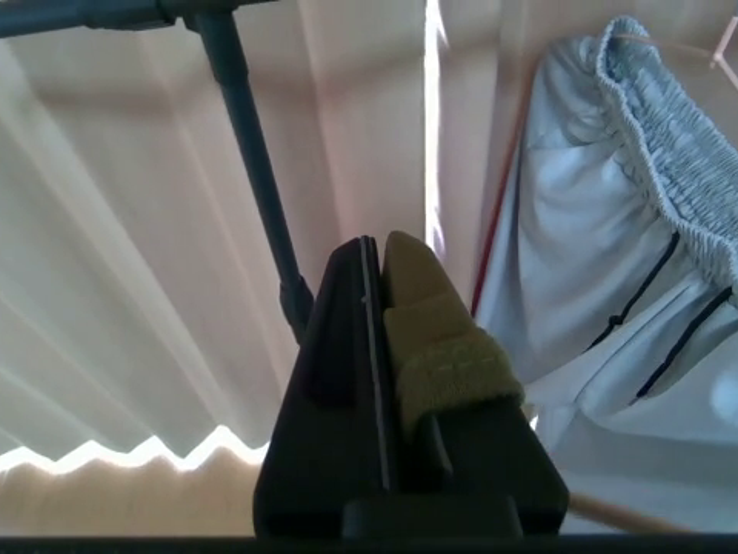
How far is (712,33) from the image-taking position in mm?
448

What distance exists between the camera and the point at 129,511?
119.8cm

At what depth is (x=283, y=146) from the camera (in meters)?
0.54

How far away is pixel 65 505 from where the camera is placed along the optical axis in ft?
4.02

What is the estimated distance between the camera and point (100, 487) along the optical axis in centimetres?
123.8
